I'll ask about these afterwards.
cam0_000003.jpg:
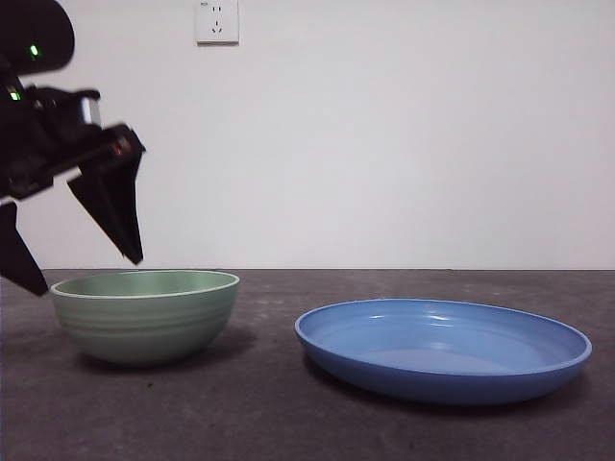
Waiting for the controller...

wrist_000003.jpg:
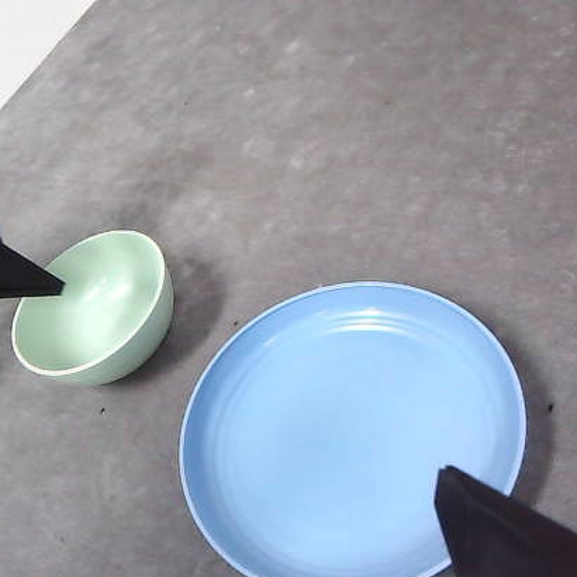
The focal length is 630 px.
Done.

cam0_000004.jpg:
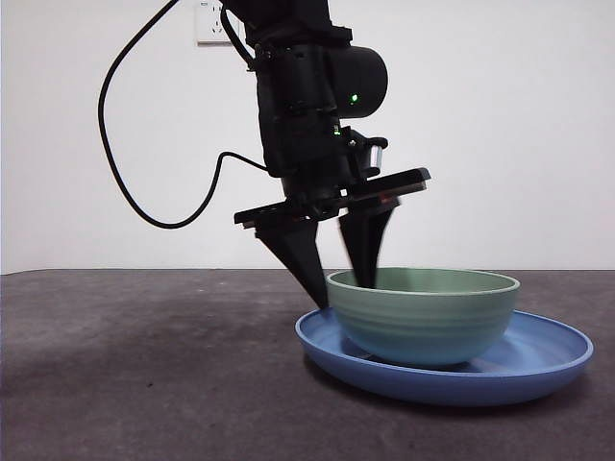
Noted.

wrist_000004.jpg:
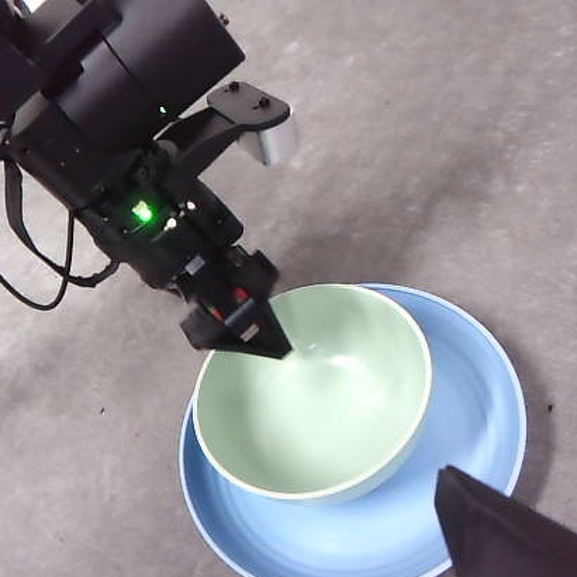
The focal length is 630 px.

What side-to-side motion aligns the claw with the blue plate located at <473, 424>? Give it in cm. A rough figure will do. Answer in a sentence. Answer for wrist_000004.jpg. In the left-right direction, the blue plate located at <473, 424> is displaced from the claw by 15 cm right.
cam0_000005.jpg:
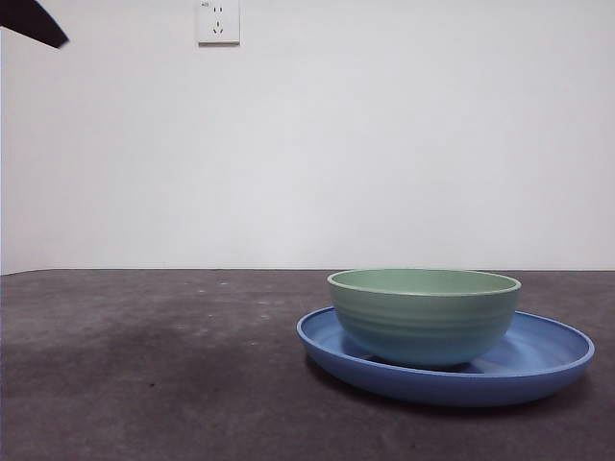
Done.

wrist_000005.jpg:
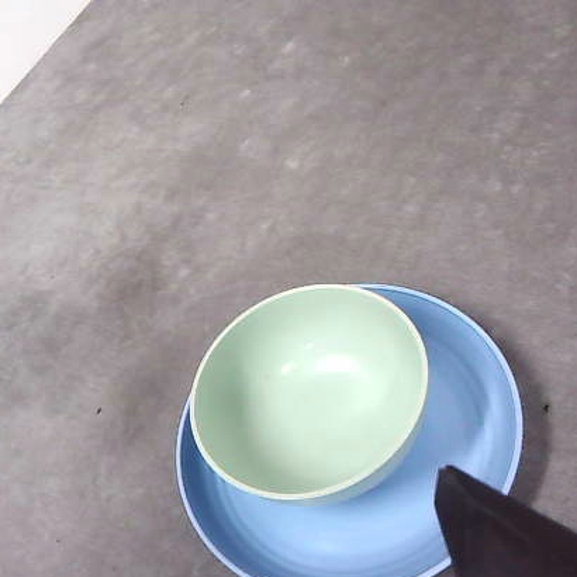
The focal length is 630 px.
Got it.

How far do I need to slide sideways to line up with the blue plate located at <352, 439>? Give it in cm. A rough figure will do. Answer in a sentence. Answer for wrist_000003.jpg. To line the gripper up with the blue plate located at <352, 439>, it needs to move 9 cm right.
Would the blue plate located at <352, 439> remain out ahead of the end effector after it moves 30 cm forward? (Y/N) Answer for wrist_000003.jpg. N
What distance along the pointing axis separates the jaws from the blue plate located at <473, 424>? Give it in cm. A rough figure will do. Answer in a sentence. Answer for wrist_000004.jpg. In the gripper's forward direction, the gap from the tips to the blue plate located at <473, 424> measures 21 cm.
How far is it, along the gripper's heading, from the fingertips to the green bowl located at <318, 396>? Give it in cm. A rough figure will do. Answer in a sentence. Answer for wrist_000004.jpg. The along-axis distance from the fingertips to the green bowl located at <318, 396> works out to 25 cm.
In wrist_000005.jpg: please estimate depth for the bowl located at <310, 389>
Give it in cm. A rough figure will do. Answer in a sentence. The bowl located at <310, 389> lies at roughly 41 cm from the camera.
